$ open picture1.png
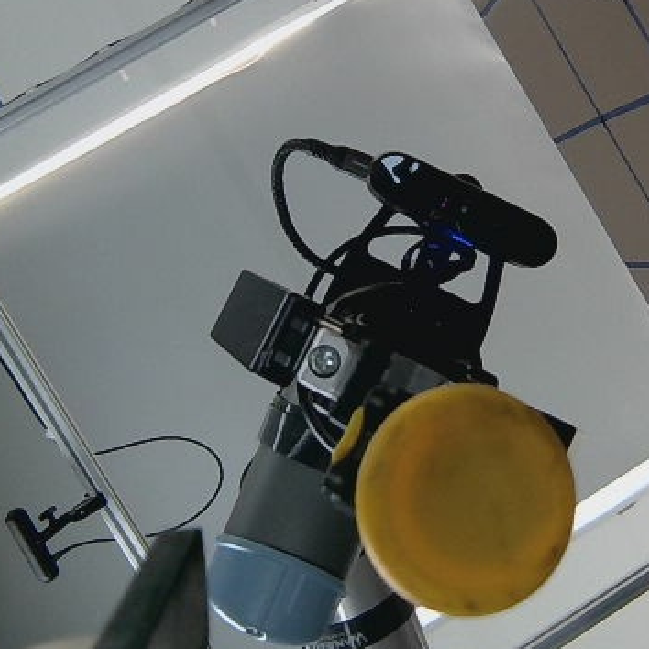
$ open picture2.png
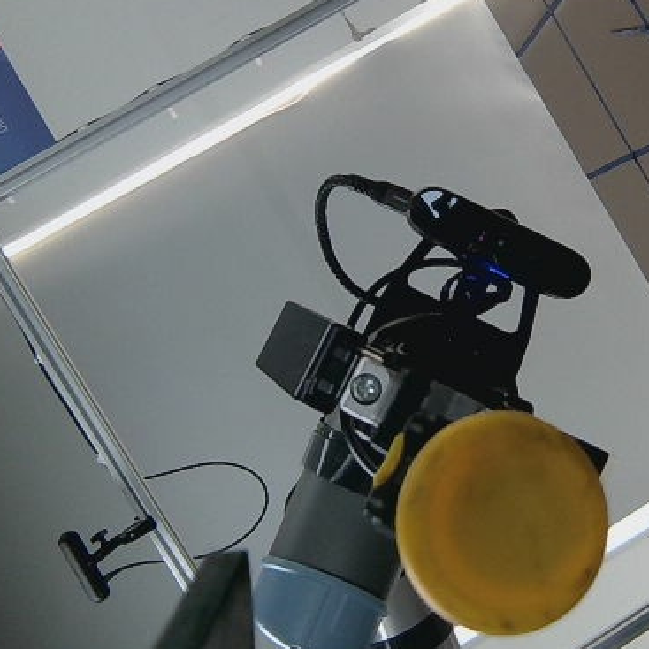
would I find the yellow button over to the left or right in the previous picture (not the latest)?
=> Right
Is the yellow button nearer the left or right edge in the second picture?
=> Right
